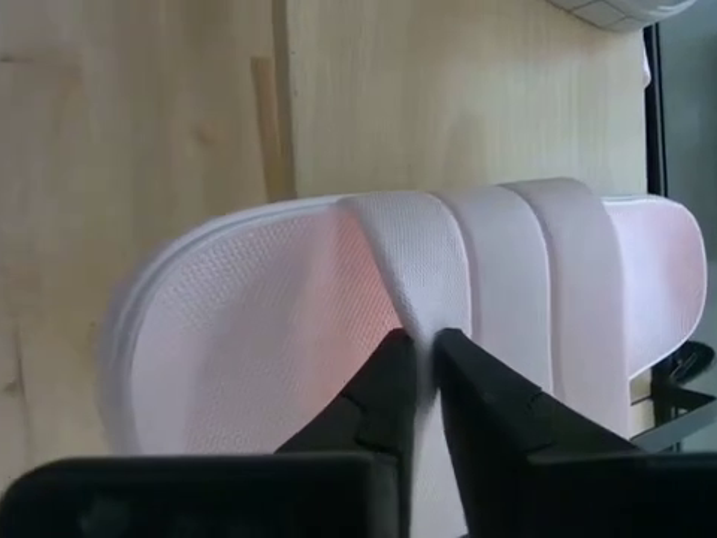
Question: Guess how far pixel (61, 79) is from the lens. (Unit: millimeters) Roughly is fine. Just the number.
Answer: 245

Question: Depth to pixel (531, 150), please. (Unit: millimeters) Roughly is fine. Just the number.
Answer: 200

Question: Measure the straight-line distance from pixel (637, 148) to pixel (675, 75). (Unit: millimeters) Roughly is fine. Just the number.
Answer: 2322

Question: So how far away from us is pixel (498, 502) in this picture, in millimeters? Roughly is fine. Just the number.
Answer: 70

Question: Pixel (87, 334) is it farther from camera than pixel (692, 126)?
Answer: no

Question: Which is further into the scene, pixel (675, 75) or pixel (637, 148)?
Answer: pixel (675, 75)

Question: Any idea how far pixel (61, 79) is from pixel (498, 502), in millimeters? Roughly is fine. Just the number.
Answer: 272

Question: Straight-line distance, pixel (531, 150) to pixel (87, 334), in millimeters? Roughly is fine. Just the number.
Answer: 231

